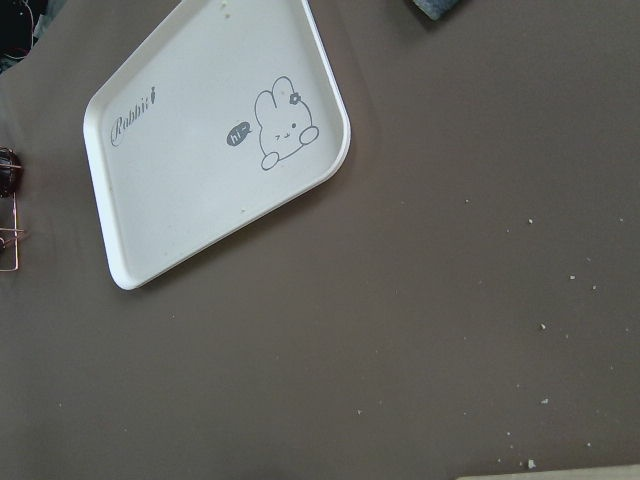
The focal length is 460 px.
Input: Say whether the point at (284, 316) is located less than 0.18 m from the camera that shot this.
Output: no
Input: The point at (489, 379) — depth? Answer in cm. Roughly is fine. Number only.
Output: 27
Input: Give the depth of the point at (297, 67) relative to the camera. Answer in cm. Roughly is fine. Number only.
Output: 35
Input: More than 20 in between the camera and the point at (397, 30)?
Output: no
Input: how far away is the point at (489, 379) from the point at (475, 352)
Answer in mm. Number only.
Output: 17
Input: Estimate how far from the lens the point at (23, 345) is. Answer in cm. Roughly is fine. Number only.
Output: 62
